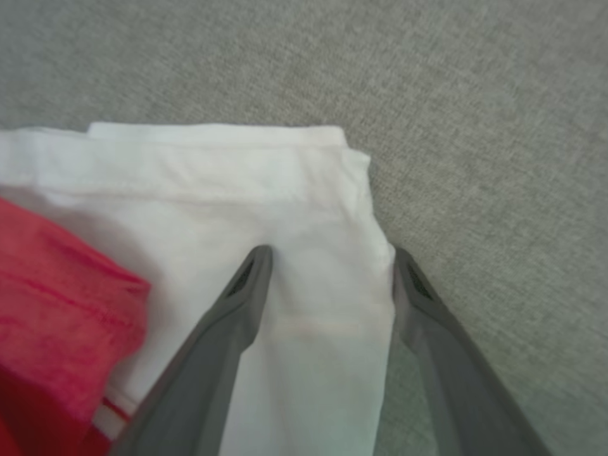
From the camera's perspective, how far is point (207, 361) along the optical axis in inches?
2.75

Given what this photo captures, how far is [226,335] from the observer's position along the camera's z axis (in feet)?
0.249

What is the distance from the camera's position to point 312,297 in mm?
108

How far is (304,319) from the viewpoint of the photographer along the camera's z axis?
0.111 meters

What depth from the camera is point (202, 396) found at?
6.4cm

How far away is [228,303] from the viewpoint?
0.083 metres

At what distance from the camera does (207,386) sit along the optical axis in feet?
0.215

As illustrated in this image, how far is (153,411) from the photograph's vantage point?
5.8cm

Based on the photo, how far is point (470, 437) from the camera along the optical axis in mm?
56
